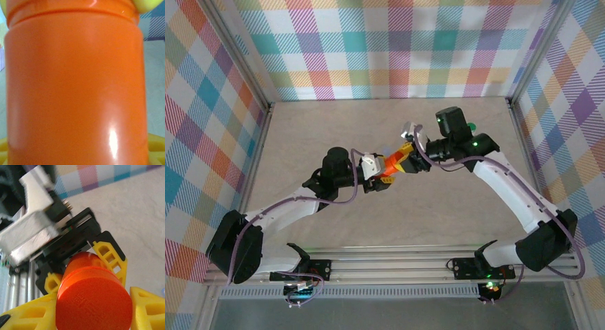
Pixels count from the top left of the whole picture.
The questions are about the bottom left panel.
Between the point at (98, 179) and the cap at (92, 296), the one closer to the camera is the cap at (92, 296).
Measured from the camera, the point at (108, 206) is 22 in away.
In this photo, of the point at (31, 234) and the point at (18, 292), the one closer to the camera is the point at (31, 234).
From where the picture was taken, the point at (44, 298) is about 3 in away.
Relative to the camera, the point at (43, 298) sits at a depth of 3 in.
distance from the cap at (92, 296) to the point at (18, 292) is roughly 17 in
